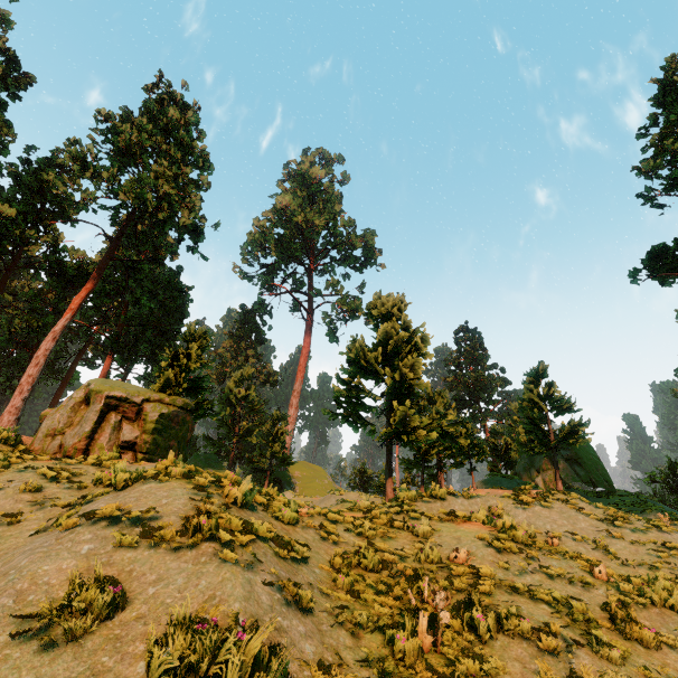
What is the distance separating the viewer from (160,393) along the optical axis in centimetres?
1267

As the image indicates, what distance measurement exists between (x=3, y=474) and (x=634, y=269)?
28309mm

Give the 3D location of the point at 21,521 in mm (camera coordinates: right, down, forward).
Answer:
(-5703, 3277, 6596)

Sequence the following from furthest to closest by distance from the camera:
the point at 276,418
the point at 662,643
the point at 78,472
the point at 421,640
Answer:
1. the point at 276,418
2. the point at 78,472
3. the point at 662,643
4. the point at 421,640

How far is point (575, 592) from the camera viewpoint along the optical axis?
7.09 m

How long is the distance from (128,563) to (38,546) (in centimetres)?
136

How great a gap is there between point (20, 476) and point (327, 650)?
7860 mm

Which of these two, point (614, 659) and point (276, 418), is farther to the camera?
point (276, 418)

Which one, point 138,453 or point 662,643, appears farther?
point 138,453

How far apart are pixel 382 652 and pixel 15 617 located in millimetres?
4268

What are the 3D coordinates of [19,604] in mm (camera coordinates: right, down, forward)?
(-3566, 2960, 4118)

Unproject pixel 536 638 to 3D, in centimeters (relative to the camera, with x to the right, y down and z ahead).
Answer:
(299, 451, 548)

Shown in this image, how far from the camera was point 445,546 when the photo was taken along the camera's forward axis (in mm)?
8414

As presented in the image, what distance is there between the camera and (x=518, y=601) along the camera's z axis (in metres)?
6.34

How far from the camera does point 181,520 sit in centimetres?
604

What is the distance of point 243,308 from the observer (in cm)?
5948

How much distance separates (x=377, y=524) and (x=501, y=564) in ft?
10.6

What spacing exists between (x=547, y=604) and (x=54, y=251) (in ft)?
127

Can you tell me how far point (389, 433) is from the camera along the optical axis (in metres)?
14.8

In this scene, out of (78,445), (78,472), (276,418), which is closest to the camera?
(78,472)

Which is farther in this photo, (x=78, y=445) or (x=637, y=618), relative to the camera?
(x=78, y=445)

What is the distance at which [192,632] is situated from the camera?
3.74m

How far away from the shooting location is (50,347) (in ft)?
72.6
